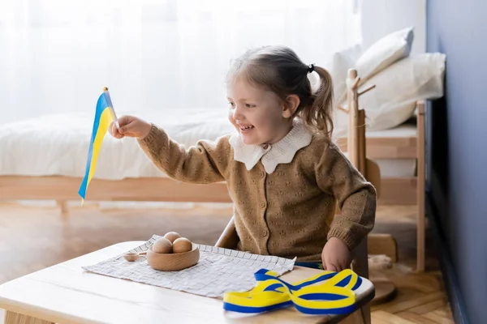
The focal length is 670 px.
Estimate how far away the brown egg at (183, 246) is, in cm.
104.9
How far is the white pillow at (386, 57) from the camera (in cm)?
241.0
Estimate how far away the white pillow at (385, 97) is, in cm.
235.4
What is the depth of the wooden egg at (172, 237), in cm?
109.0
